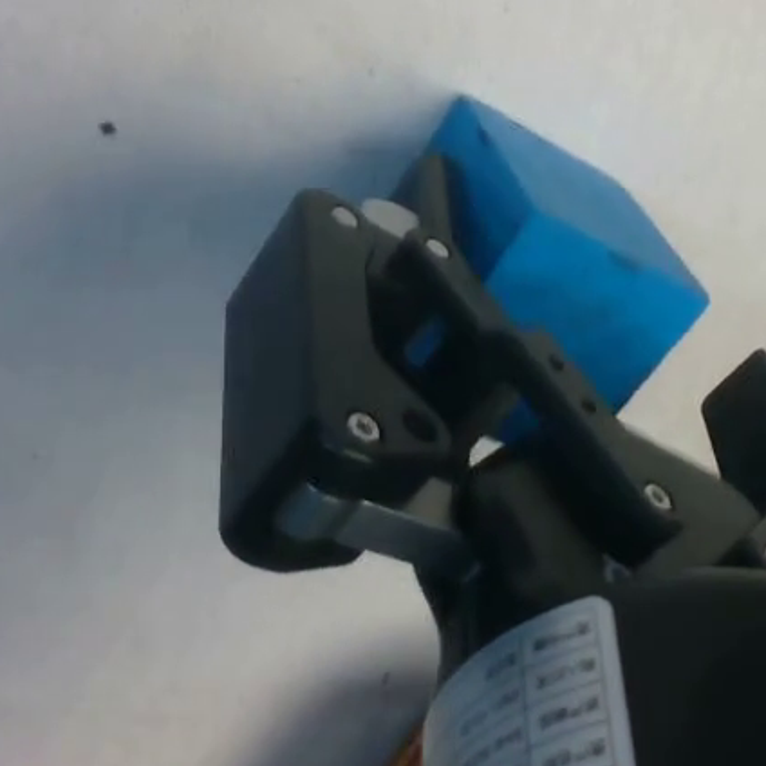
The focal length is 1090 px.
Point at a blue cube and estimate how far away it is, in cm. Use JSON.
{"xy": [569, 257], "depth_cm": 20.6}
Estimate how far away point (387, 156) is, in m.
0.240
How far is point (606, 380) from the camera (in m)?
0.228
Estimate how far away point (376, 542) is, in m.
0.143
